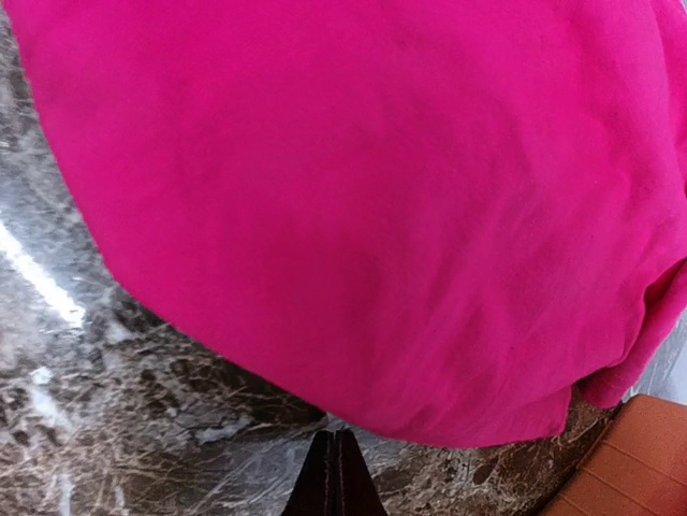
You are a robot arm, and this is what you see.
- The spot at pixel 495,316 or the spot at pixel 376,66: which one is nearer the camera?
A. the spot at pixel 495,316
B. the spot at pixel 376,66
- B.
- Is the spot at pixel 573,129 at less than 6.9 centimeters from the camera?
A. No
B. Yes
- A.
- Does the spot at pixel 365,410 sit beyond the 12 centimeters mark from the camera?
A. No
B. Yes
- A.
- I'm wondering how far the spot at pixel 619,357 is from the spot at pixel 495,316.
A. 14.9 centimeters
B. 9.2 centimeters
C. 5.6 centimeters
- B.
- For this image, is the camera closer to the spot at pixel 294,385 or not, when compared with the spot at pixel 610,321?
A. Yes
B. No
- A.
- Quick one: depth of the spot at pixel 619,357?
A. 6.9 centimeters
B. 3.9 centimeters
C. 22.5 centimeters
D. 12.5 centimeters
- D.
- I need the actual distance from the spot at pixel 610,321 to the spot at pixel 376,66, not the on-screen one.
A. 20.9 centimeters
B. 8.2 centimeters
C. 5.2 centimeters
D. 13.1 centimeters
- D.
